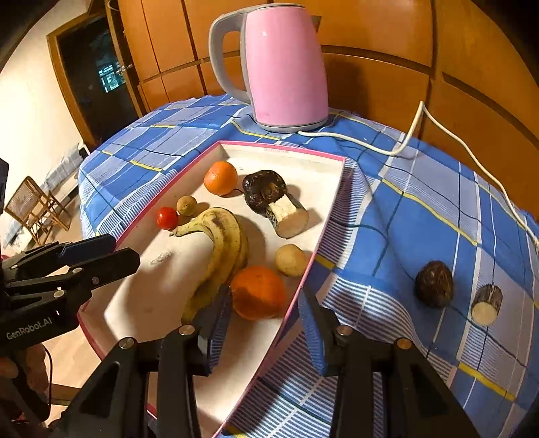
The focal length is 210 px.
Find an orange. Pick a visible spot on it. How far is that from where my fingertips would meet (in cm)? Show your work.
Where the fingertips would meet: pixel (266, 292), depth ≈ 12.9 cm
Orange: pixel (259, 295), depth ≈ 12.8 cm
Ahead = object depth - fingertip depth = 12.8 - 12.9 = -0.1 cm
Right of the fingertips ≈ -0.5 cm
Down from the fingertips ≈ 0.1 cm
Distance = sqrt(ahead^2 + right^2 + down^2) = sqrt((-0.1)^2 + (-0.5)^2 + 0.1^2) = 0.5 cm
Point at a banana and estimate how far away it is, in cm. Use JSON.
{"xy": [221, 224], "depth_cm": 17.9}
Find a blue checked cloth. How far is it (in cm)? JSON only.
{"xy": [408, 210], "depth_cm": 20.2}
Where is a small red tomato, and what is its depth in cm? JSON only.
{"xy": [167, 216], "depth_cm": 20.6}
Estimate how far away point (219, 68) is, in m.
0.26
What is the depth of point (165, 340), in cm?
6.7
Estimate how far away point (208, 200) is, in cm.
24.2
